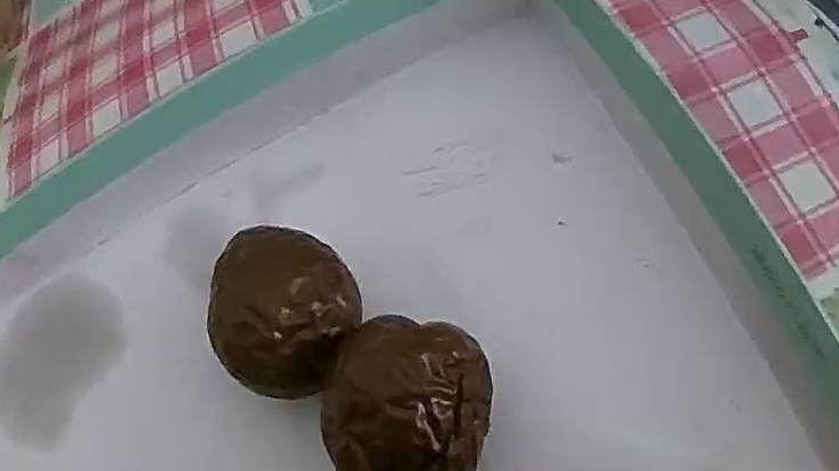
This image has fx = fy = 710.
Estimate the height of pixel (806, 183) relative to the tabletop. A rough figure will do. 0.00 metres
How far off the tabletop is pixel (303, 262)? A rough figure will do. 0.03 metres
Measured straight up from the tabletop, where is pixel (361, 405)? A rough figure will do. 0.03 metres
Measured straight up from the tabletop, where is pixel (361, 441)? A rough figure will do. 0.03 metres
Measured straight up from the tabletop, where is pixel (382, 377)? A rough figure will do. 0.03 metres
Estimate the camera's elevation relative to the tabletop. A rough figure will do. 0.15 metres
